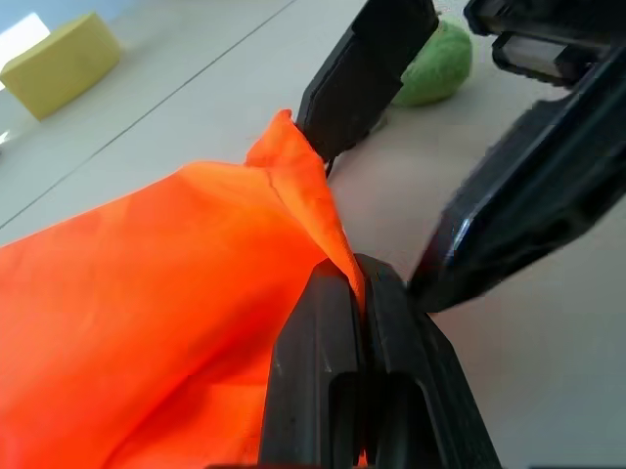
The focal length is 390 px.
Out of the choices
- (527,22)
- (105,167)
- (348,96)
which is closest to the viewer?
(527,22)

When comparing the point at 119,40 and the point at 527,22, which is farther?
the point at 119,40

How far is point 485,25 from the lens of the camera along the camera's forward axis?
111 millimetres

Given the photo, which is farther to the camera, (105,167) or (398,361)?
(105,167)

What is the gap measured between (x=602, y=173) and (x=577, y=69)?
0.135 ft

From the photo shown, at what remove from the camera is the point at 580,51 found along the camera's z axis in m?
0.089

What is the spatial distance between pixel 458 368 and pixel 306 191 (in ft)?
0.206

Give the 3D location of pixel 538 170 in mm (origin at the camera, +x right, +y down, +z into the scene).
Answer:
(41, -12, 70)

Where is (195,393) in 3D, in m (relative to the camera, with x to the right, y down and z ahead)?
(-0.032, 0.044, 0.106)

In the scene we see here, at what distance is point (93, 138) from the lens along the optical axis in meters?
0.316

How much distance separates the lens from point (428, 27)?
0.434 feet

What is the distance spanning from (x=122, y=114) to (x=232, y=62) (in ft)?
0.342

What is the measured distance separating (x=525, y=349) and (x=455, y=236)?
0.056 meters

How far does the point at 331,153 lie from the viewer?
0.141 metres

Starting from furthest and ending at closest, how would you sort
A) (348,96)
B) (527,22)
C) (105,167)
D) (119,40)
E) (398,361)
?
(119,40) → (105,167) → (348,96) → (527,22) → (398,361)

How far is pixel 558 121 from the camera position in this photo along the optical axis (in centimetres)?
6.9

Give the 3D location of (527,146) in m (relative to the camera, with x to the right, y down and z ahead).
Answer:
(0.040, -0.017, 0.072)

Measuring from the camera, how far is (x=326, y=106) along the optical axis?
0.434ft

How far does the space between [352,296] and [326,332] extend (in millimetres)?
12

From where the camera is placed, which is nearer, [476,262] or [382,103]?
[476,262]

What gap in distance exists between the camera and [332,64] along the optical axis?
5.07 inches

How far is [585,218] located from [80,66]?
475mm

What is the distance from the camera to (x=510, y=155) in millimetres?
74
